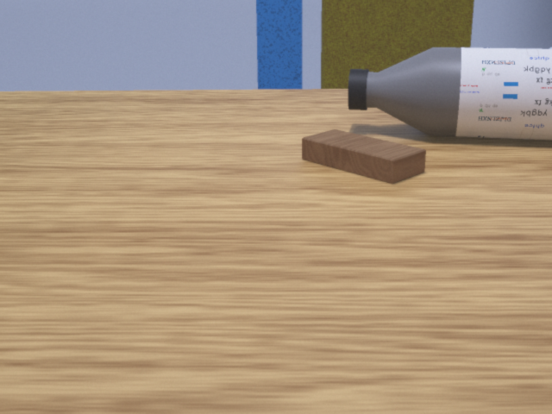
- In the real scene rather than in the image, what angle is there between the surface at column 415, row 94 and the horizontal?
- About 84 deg.
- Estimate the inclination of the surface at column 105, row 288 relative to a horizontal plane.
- About 0 deg.
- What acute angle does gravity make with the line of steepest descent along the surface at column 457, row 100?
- About 1 deg.
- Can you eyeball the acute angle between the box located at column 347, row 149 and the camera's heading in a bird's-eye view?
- About 44 deg.
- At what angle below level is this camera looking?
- About 20 deg.
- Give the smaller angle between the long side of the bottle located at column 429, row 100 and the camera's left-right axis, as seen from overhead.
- About 11 deg.
